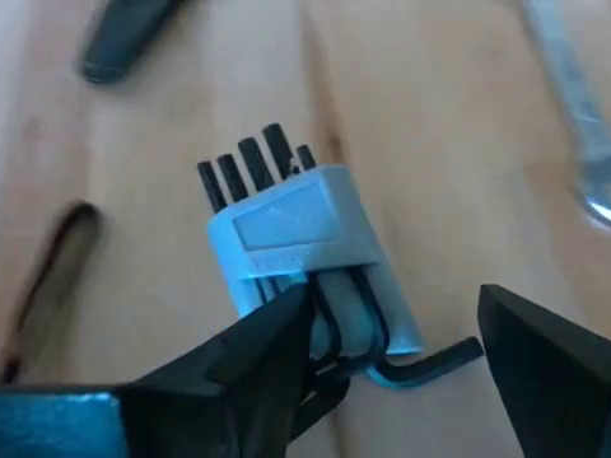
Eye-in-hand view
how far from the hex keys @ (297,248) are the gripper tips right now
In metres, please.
That's about 0.031 metres.
